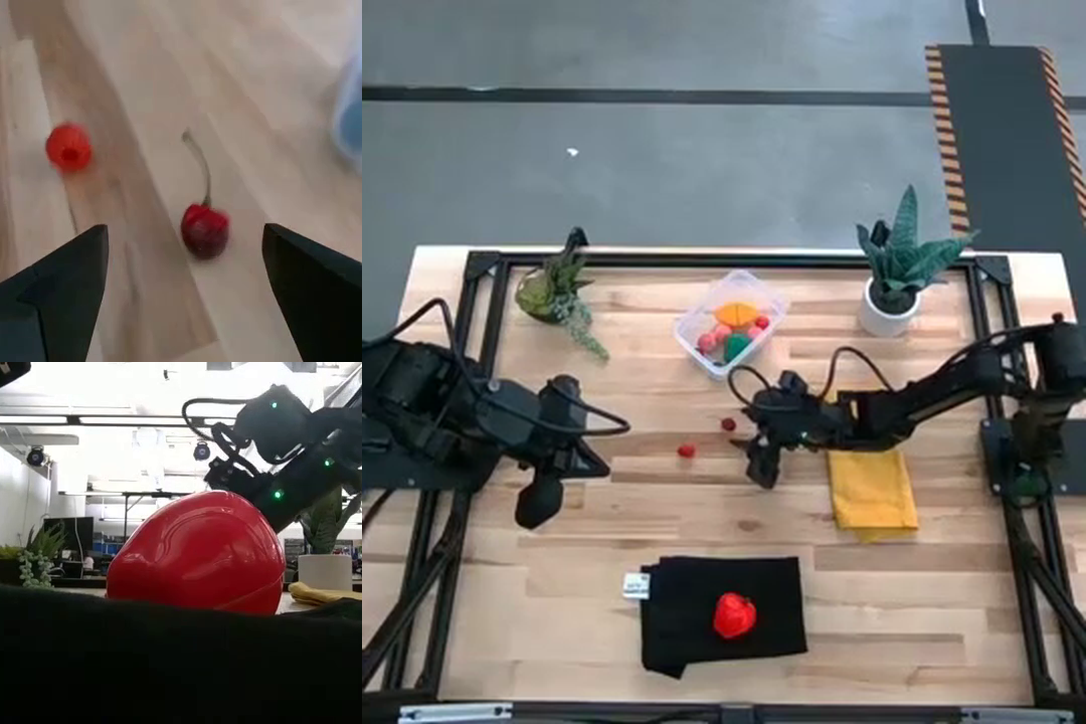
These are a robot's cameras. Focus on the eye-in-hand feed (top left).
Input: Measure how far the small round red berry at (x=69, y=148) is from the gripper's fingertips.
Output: 82 mm
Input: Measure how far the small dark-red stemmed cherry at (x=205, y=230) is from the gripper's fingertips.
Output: 28 mm
